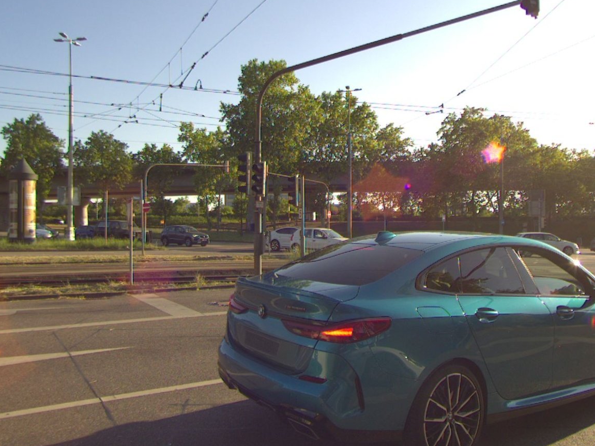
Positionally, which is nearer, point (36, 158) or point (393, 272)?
point (393, 272)

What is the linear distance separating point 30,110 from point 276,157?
3871 centimetres

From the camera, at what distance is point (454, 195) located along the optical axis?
2734 inches

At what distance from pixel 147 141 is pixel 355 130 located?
963 inches

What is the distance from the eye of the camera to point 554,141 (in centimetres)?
7061

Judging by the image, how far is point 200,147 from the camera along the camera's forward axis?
53868mm

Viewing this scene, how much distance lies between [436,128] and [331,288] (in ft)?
255

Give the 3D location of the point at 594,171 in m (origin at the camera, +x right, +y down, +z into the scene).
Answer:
(41.69, -6.85, 71.89)

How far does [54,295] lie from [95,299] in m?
1.00

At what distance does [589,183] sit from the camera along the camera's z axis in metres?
72.9

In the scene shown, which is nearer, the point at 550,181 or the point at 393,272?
the point at 393,272

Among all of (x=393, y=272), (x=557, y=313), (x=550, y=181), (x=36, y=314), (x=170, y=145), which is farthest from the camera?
(x=550, y=181)

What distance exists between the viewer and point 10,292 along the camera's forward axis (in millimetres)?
10166

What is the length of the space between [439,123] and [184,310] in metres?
72.2

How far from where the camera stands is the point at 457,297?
11.1 ft

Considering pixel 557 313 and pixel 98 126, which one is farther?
pixel 98 126

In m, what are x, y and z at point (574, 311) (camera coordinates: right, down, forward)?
(2.14, 0.66, 3.95)

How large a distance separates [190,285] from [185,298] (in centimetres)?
200

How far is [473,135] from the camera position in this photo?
219 ft

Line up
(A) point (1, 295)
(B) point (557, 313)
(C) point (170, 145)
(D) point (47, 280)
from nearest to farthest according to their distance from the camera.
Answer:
(B) point (557, 313) < (A) point (1, 295) < (D) point (47, 280) < (C) point (170, 145)

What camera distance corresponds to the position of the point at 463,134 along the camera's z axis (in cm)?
6951

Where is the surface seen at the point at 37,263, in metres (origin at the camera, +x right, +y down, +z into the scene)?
(-9.42, 1.43, 18.39)

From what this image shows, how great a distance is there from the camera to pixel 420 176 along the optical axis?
75.5 meters
